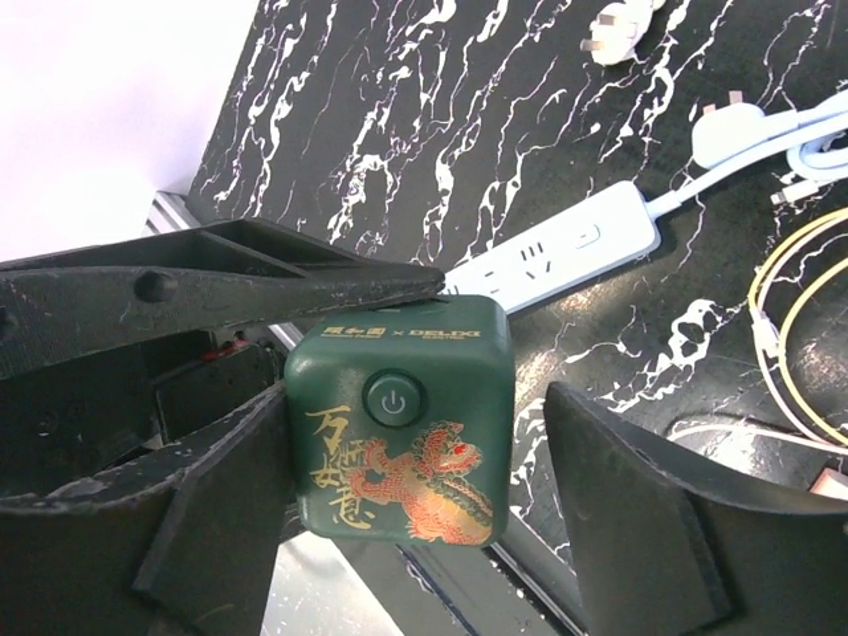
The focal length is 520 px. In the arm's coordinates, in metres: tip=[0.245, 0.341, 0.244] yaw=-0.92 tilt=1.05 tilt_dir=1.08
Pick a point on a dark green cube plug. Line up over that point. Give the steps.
Dark green cube plug: pixel (402, 391)
Going straight down, the gripper lands at: (423, 391)
Error right in the picture ≈ 0.013 m (measured in the arm's xy plane; from this camera angle, the point appears left of the landing spot)
Error up in the picture ≈ 0.003 m
Picture right, in the arm's axes = (cos(yaw), sin(yaw)) = (cos(-0.92), sin(-0.92)) = (0.606, -0.796)
Picture up, in the arm's axes = (-sin(yaw), cos(yaw)) = (0.796, 0.606)
Move = error right × picture right + error up × picture up = 0.013 × (0.606, -0.796) + 0.003 × (0.796, 0.606) = (0.010, -0.009) m
New position = tip + move = (0.245, 0.341) + (0.010, -0.009) = (0.255, 0.332) m
Length of the move = √(0.010² + (-0.009)²) = 0.013 m
Lined up to begin with (within 0.02 m)? 0.013 < 0.02, so yes
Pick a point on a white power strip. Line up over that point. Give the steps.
White power strip: pixel (607, 231)
Going straight down, the gripper lands at: (423, 391)
Error right in the picture ≈ -0.005 m (measured in the arm's xy plane; from this camera angle, the point appears right of the landing spot)
Error up in the picture ≈ 0.081 m
Picture right, in the arm's axes = (cos(yaw), sin(yaw)) = (cos(-0.92), sin(-0.92)) = (0.606, -0.796)
Picture up, in the arm's axes = (-sin(yaw), cos(yaw)) = (0.796, 0.606)
Move = error right × picture right + error up × picture up = -0.005 × (0.606, -0.796) + 0.081 × (0.796, 0.606) = (0.061, 0.053) m
New position = tip + move = (0.245, 0.341) + (0.061, 0.053) = (0.306, 0.394) m
Length of the move = √(0.061² + 0.053²) = 0.081 m
Lined up to begin with (within 0.02 m)? 0.081 ≥ 0.02, so no
